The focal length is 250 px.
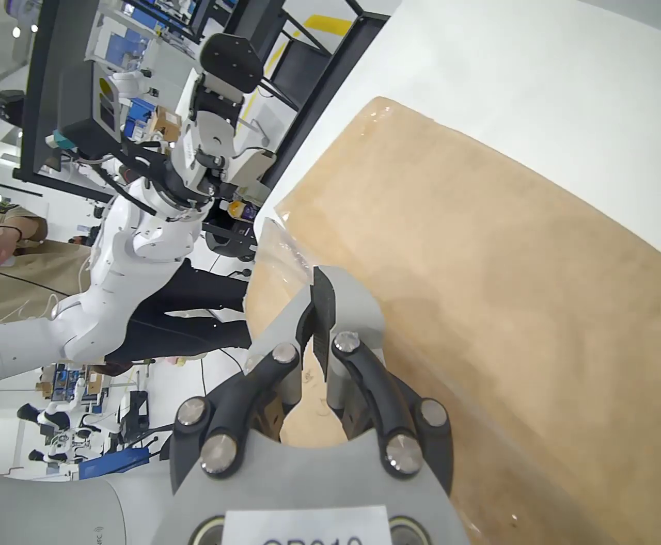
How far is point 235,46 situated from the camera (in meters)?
0.21

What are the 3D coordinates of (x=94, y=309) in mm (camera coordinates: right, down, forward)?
(-355, 49, 389)

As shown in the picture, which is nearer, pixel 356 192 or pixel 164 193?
pixel 356 192

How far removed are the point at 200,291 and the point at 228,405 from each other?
0.89 m

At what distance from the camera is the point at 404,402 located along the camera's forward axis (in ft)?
0.22

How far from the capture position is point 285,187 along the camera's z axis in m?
0.55

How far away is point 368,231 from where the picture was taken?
0.16m

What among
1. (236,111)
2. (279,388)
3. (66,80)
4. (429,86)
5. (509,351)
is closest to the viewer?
(279,388)

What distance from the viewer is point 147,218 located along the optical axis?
0.32m

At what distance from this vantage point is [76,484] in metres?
0.38

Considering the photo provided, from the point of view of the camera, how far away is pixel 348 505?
2.15 inches

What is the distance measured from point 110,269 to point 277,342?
1.232ft

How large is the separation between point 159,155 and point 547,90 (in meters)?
0.42

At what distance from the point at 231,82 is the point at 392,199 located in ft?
0.67

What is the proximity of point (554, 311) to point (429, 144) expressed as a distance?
0.353 ft

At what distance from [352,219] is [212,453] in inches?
5.89

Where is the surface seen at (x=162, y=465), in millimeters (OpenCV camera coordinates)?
(-306, 365, 484)

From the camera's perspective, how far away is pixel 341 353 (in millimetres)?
79

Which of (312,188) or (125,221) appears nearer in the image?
(312,188)

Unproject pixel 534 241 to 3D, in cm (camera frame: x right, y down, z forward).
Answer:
(9.2, -1.6, 10.2)

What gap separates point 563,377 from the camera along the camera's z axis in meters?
0.09

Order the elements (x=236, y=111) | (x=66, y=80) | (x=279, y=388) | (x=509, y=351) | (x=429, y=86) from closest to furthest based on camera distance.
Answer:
1. (x=279, y=388)
2. (x=509, y=351)
3. (x=66, y=80)
4. (x=236, y=111)
5. (x=429, y=86)
